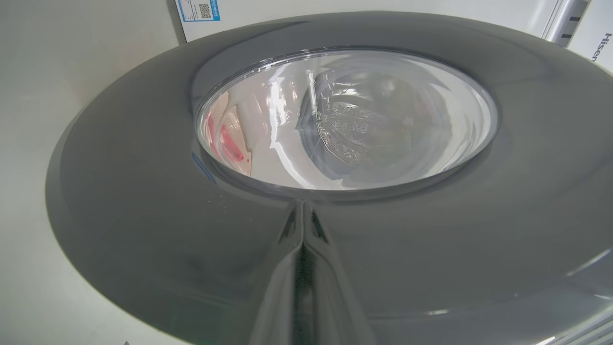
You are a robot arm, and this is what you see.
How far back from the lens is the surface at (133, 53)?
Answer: The surface at (133, 53) sits about 0.428 m away.
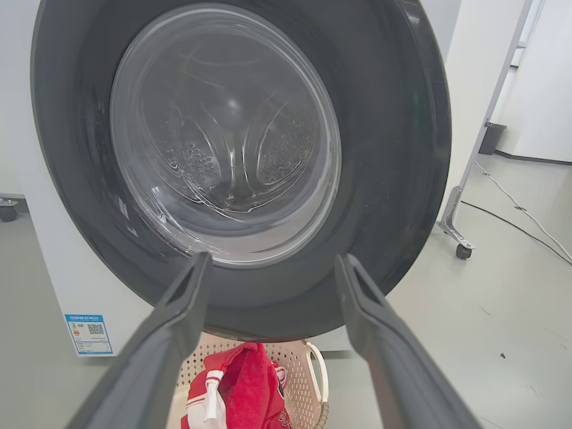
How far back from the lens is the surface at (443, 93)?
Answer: The surface at (443, 93) sits about 0.242 m away.
